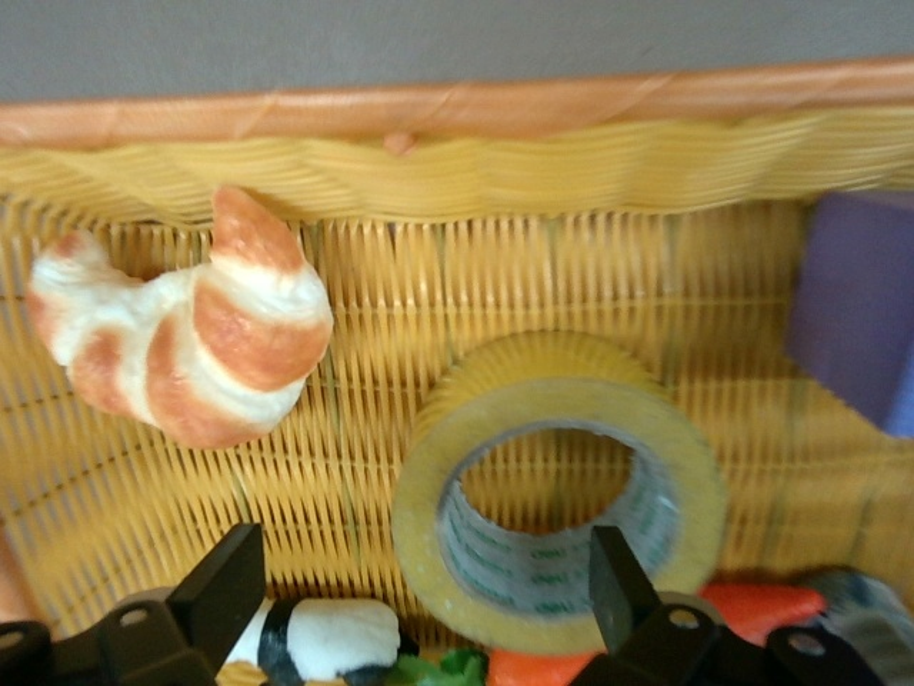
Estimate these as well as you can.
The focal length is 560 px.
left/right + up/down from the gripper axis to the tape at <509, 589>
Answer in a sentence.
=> To center the tape at <509, 589> on the tool axis, the gripper moves 2.9 cm right and 3.4 cm down.
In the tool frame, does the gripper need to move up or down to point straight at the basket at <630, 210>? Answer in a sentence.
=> In the tool frame, pointing straight at the basket at <630, 210> requires the gripper to move up.
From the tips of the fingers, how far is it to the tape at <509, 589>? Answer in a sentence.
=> The separation between the fingertips and the tape at <509, 589> measures 6.4 cm.
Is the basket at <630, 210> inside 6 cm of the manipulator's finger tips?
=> no
